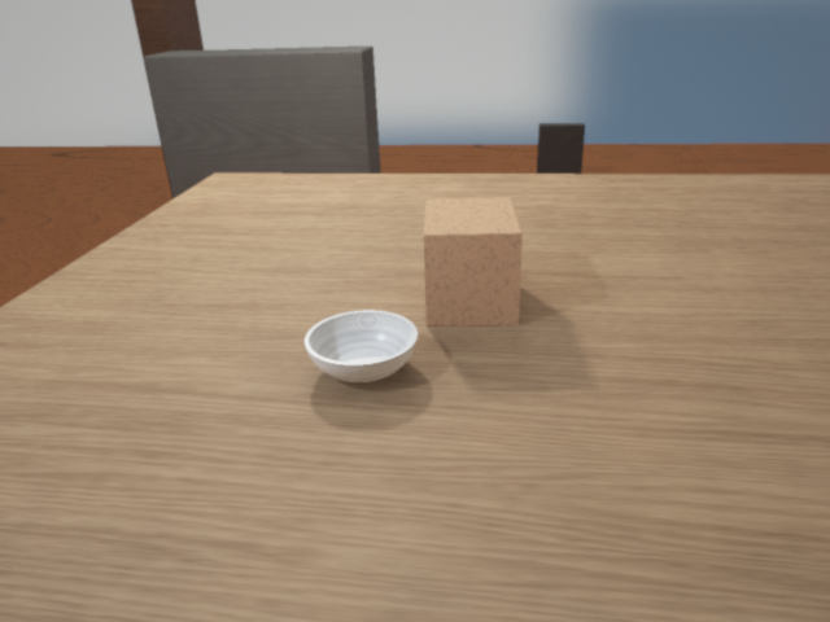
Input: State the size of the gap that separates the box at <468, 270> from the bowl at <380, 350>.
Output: 4 cm.
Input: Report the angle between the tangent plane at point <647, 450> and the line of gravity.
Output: 90 deg.
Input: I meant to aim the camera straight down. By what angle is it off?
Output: 63 deg.
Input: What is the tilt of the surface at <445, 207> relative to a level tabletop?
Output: 0 deg.
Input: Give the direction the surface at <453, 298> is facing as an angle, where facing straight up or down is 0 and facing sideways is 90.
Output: 90 deg.
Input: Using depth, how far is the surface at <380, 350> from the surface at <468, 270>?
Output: 10 cm.
